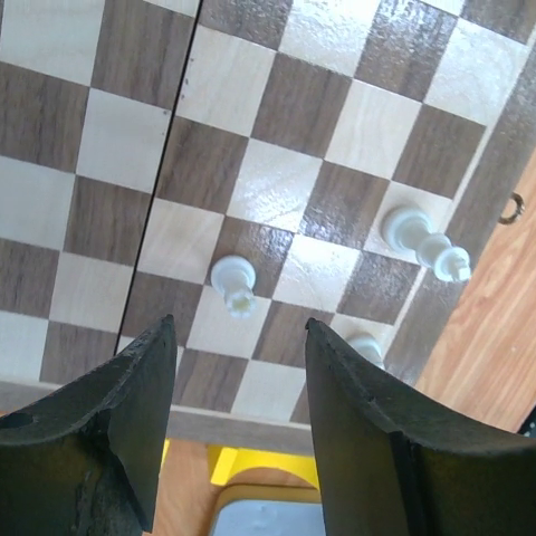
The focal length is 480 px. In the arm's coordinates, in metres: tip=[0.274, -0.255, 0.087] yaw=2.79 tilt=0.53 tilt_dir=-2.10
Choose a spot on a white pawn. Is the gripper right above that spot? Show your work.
White pawn: pixel (231, 273)
Spot straight below the gripper: (228, 272)
Error right in the image ≈ 0.001 m
Error up in the image ≈ -0.001 m
Image right, in the arm's axes = (cos(yaw), sin(yaw)) = (cos(2.79), sin(2.79)) = (-0.939, 0.344)
Image up, in the arm's axes = (-sin(yaw), cos(yaw)) = (-0.344, -0.939)
Move = error right * image right + error up * image up = 0.001 * (-0.939, 0.344) + (-0.001) * (-0.344, -0.939) = (-0.001, 0.001) m
Goal = tip + move = (0.274, -0.255) + (-0.001, 0.001) = (0.273, -0.254) m
Distance to move = sqrt((-0.001)^2 + 0.001^2) = 0.001 m
Lined up (within 0.02 m)? 0.001 < 0.02, so yes
